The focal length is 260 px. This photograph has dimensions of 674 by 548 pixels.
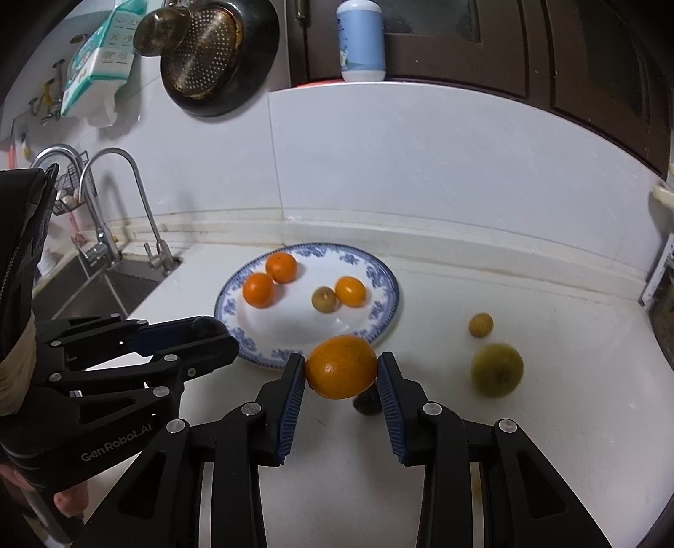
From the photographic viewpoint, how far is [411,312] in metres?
0.28

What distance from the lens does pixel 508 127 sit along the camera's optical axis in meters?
0.22

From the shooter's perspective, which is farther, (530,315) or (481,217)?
(481,217)

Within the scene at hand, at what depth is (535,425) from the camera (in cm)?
15.7

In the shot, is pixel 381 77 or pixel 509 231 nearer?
pixel 381 77

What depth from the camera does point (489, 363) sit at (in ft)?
0.58

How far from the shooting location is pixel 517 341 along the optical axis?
9.20 inches

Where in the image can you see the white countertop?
(569, 413)

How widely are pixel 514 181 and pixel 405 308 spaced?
22.4 cm

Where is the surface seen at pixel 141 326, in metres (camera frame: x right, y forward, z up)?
(-0.117, 0.118, -0.022)

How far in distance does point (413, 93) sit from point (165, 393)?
1.135 feet

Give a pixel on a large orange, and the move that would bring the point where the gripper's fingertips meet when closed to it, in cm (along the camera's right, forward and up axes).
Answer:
(341, 366), offset (-0.1, -2.0, 0.3)

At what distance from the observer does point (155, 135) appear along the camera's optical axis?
1.091 ft

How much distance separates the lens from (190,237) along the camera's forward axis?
0.45 meters

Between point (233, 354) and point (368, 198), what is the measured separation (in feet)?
0.91

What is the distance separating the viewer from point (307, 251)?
0.37 meters

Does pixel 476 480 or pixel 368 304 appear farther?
pixel 368 304

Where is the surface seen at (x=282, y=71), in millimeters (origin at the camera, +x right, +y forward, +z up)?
(-86, 273, 320)

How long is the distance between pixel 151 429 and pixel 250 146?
1.240ft
